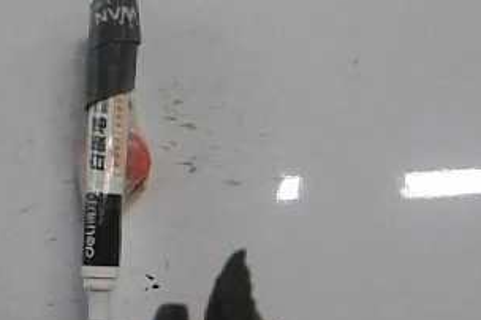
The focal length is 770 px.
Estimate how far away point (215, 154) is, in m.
0.327
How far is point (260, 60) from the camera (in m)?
0.330
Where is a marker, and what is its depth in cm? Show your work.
Location: (116, 37)
Endpoints: (82, 167), (125, 169)
Apparent size = √((125 - 82)² + (169 - 167)²) = 43 px
Actual size ≈ 1.7 cm
Depth = focal length · actual size / apparent size = 770 · 1.7 / 43 = 30.4 cm
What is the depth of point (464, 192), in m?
0.323
